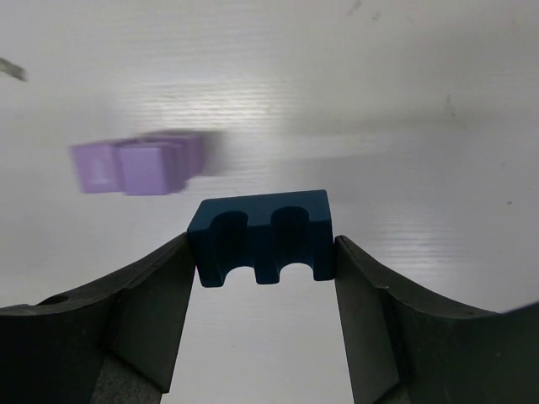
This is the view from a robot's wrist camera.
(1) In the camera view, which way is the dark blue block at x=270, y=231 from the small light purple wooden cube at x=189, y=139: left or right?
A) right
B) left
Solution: A)
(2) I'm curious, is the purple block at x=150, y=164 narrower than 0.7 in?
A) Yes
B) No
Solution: B)
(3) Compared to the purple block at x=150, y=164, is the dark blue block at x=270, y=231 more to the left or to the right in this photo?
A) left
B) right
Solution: B)
